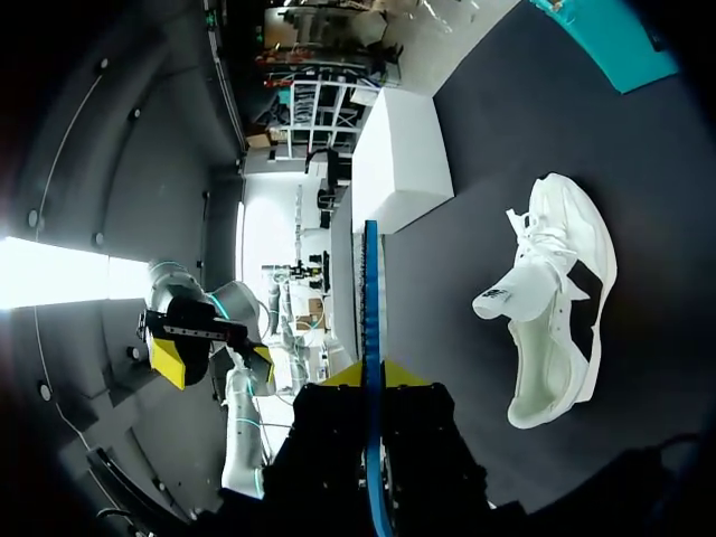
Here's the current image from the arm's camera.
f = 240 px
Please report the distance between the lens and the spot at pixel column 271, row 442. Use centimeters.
The depth is 392.0 cm.

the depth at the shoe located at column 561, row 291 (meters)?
Maybe 0.165 m.

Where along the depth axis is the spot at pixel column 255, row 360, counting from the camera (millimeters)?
It's 206 mm away.

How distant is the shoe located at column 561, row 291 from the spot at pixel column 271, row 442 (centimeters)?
~585.4 cm

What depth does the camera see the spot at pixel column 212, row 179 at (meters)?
The camera is 3.833 m from the spot at pixel column 212, row 179.

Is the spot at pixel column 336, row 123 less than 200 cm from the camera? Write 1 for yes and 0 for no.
0

